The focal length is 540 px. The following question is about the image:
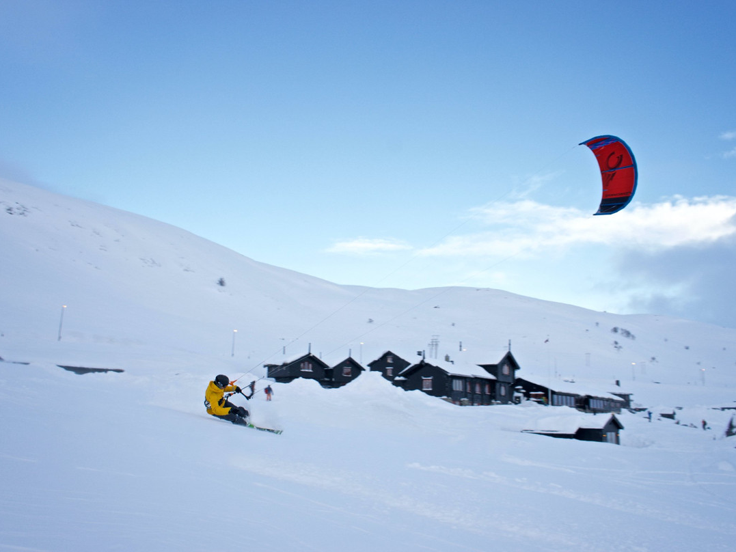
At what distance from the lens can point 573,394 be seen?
56422 mm

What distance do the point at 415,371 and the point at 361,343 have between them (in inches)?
1171

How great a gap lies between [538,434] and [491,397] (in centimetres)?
2674

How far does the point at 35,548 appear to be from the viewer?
153 inches

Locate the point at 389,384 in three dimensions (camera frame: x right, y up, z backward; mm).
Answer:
(1148, -5971, -29358)

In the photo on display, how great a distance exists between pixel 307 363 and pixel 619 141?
38414 mm

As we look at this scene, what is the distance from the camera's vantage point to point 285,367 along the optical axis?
160 feet

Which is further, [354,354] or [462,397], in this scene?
[354,354]

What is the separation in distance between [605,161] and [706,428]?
36.8 meters

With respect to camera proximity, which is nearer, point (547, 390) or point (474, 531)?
point (474, 531)

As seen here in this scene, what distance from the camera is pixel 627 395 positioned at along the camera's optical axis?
65.0m

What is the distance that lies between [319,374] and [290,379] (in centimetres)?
276

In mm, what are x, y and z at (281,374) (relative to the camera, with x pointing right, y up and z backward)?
(-7858, -8951, -48895)

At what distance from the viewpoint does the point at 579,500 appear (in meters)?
10.4

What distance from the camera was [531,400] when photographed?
5276 cm

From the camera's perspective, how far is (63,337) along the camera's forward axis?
42630 mm

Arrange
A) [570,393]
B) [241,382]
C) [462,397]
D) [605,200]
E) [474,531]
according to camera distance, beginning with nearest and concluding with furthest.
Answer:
1. [474,531]
2. [605,200]
3. [241,382]
4. [462,397]
5. [570,393]

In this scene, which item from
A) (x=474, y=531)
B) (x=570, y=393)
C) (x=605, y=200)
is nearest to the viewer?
(x=474, y=531)

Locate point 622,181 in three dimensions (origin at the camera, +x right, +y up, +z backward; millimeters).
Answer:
(7446, 2768, -15751)

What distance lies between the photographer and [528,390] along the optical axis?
189ft

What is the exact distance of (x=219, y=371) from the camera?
36019mm

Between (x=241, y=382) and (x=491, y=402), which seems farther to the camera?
(x=491, y=402)

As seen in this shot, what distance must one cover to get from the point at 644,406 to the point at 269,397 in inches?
2240
